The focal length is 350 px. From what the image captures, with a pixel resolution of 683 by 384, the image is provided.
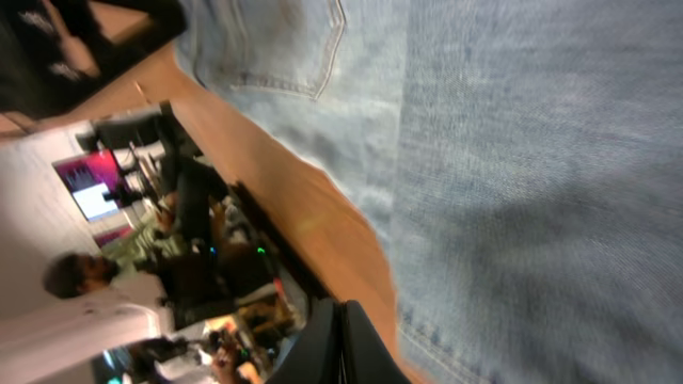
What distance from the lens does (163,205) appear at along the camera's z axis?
7.157 feet

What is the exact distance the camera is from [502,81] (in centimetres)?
15.5

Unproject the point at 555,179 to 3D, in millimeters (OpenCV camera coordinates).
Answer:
(95, -5, 151)

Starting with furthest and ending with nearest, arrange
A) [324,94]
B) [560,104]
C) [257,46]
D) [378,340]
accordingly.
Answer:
[257,46] > [324,94] > [560,104] > [378,340]

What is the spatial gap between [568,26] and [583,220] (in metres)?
0.079

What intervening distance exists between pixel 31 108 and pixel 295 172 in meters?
0.238

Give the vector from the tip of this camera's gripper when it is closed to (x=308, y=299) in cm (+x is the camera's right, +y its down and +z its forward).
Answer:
(-3.7, 10.0, 33.6)

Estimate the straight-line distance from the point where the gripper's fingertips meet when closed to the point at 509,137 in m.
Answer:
0.120

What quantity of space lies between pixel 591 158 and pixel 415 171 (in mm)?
90

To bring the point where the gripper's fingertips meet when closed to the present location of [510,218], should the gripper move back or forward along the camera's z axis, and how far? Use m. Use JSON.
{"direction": "forward", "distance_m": 0.079}

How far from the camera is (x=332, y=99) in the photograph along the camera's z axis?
24.2cm

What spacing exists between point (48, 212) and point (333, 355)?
416.9cm

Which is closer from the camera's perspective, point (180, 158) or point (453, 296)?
point (453, 296)

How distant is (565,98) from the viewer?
0.447 feet

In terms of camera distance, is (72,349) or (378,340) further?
(72,349)

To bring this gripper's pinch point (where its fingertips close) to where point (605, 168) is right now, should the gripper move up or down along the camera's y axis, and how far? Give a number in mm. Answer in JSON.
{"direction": "up", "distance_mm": 44}

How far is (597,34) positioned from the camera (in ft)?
0.397

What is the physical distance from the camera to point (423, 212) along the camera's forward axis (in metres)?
0.214

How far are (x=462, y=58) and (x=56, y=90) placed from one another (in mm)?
191

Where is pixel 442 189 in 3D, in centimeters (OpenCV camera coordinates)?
(5.9, -0.1, 19.8)

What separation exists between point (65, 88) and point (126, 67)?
2.8 cm

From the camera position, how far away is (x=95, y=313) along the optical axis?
352mm

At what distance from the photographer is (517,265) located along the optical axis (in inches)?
7.11

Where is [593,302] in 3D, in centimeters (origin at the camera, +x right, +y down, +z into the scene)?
(11.7, 5.1, 15.7)

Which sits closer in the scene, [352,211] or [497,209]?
[497,209]

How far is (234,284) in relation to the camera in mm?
446

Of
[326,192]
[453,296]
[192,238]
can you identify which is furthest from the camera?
[192,238]
